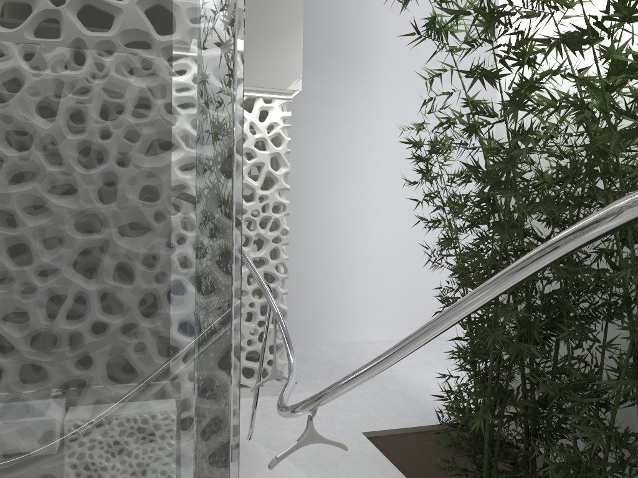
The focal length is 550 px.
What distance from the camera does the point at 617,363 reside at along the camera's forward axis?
10.9ft

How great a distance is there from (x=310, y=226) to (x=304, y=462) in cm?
444

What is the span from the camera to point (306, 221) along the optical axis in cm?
821

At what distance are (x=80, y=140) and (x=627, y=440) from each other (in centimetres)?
300

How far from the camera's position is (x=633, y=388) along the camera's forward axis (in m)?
2.73

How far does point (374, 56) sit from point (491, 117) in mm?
5745

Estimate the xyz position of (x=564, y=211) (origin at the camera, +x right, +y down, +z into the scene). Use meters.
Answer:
(1.42, -0.16, 3.21)

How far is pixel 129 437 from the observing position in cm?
93

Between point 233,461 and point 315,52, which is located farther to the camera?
point 315,52

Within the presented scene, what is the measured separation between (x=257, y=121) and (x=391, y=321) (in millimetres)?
4291

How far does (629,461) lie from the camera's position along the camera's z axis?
271cm

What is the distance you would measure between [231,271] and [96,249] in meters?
0.22

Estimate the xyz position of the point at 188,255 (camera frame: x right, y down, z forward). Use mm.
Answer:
(-224, 28, 949)

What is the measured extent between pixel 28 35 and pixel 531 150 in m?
2.74

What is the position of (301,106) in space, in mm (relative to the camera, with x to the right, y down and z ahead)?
(-261, -1956, 8123)

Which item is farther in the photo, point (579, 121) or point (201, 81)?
point (579, 121)

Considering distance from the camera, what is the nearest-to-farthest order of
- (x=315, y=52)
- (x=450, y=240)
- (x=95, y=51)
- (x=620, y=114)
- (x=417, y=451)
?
1. (x=95, y=51)
2. (x=620, y=114)
3. (x=450, y=240)
4. (x=417, y=451)
5. (x=315, y=52)

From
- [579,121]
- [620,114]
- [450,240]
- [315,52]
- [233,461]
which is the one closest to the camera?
[233,461]

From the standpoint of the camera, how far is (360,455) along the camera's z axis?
4372mm

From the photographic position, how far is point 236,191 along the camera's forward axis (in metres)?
0.97

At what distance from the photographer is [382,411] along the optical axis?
5.38 meters

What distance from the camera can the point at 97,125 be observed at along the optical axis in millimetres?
899

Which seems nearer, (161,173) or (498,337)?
(161,173)
